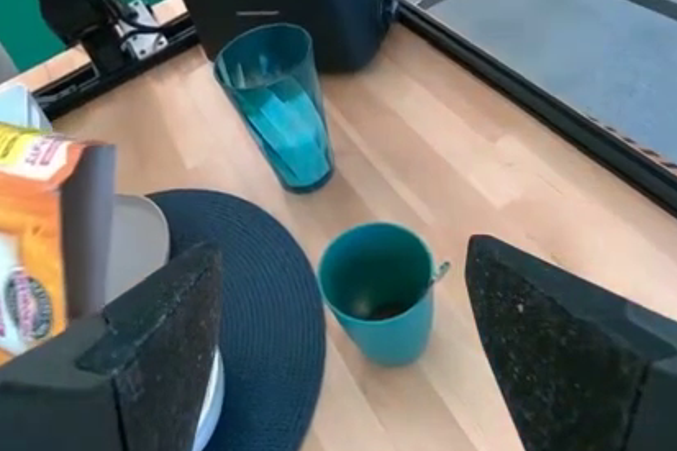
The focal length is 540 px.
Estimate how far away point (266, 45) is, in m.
0.493
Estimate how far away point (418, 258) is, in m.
0.373
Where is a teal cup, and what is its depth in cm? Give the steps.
Pixel: (379, 292)
Edge pixels: (360, 349), (396, 223)
Size in the image = √((396 - 360)² + (349 - 223)²) = 131 px
Actual size ≈ 9.3 cm
Distance from the camera = focal length · actual size / size in the image = 540 · 9.3 / 131 = 38.3 cm
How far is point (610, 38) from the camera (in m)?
1.744
